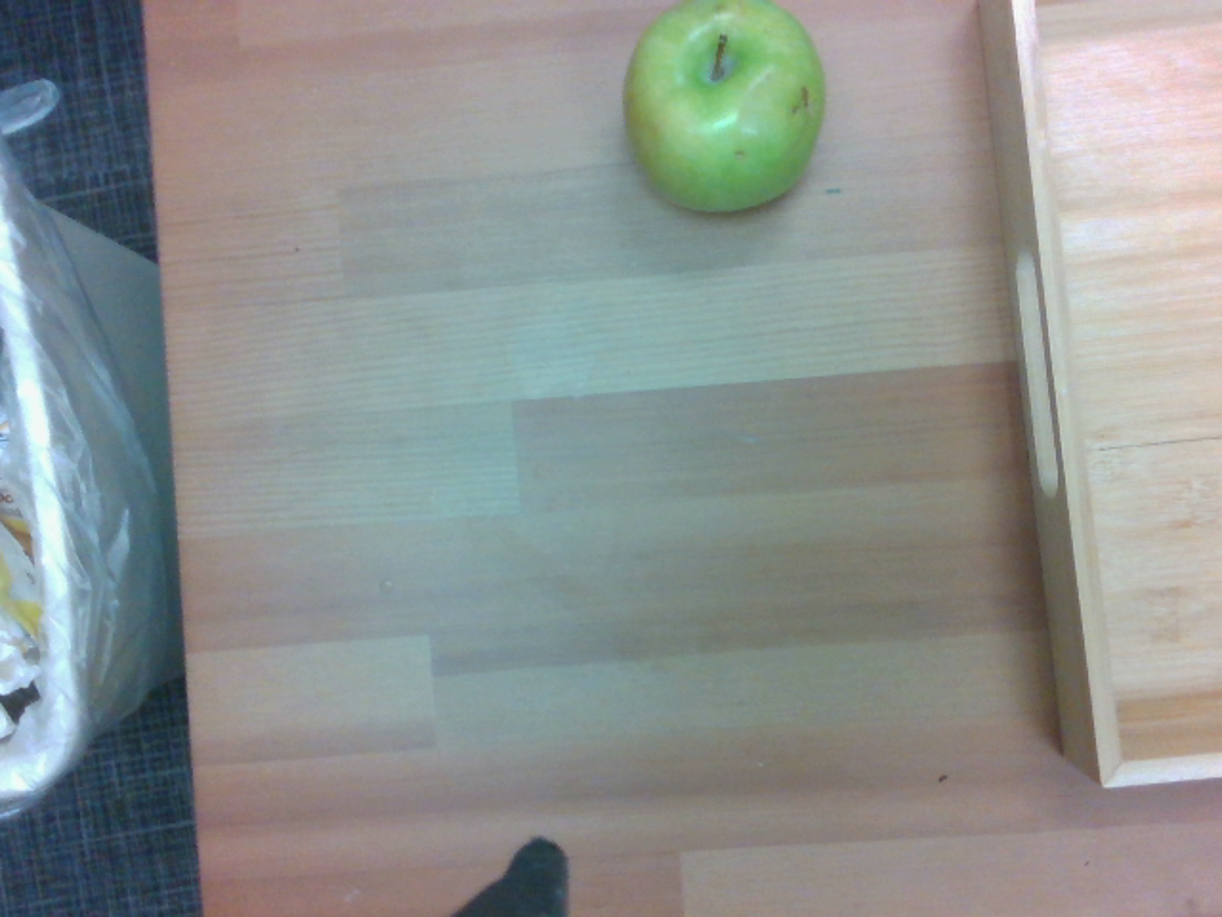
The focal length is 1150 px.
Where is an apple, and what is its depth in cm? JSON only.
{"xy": [722, 86], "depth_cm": 37.9}
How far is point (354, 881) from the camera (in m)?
0.413
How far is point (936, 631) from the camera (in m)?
0.410
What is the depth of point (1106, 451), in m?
0.410
